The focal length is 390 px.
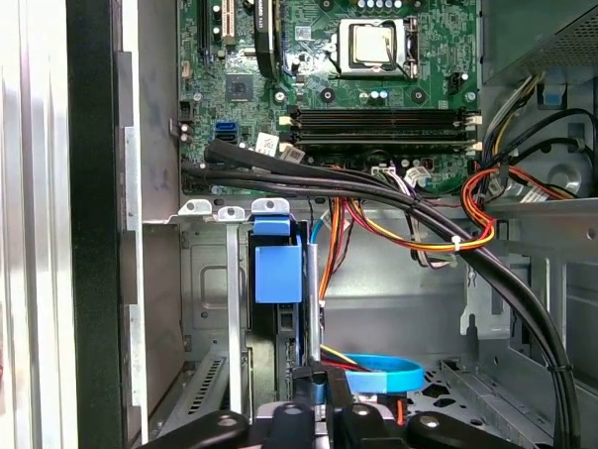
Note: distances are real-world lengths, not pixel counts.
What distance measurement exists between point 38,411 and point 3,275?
0.402 feet

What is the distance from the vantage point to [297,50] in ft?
1.041

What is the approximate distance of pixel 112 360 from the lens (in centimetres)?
16.0

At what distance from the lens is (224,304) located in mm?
330

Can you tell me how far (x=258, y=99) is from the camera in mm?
317

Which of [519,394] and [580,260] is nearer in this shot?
[580,260]

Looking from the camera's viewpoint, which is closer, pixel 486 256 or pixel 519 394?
pixel 486 256

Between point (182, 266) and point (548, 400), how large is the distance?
0.279 meters

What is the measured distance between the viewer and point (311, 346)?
19.0 centimetres

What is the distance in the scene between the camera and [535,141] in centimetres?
33.4

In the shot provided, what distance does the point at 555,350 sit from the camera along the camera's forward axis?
0.208 meters

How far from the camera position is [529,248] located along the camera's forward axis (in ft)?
0.851

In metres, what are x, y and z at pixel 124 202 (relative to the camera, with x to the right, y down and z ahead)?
(-0.074, -0.009, 0.165)

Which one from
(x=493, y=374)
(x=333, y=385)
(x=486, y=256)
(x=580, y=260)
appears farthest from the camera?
(x=493, y=374)

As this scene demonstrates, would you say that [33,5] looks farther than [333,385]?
Yes

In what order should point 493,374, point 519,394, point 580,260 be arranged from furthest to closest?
1. point 493,374
2. point 519,394
3. point 580,260

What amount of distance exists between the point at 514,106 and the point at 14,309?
0.446 metres

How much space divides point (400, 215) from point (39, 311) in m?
0.322

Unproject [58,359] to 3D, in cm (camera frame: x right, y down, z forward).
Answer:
(-20.8, 11.7, 33.3)

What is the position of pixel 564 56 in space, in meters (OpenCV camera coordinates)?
(0.189, -0.119, 0.278)

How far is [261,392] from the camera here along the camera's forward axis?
0.183 m

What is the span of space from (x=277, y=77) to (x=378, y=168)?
0.107m

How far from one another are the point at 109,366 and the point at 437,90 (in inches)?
11.92
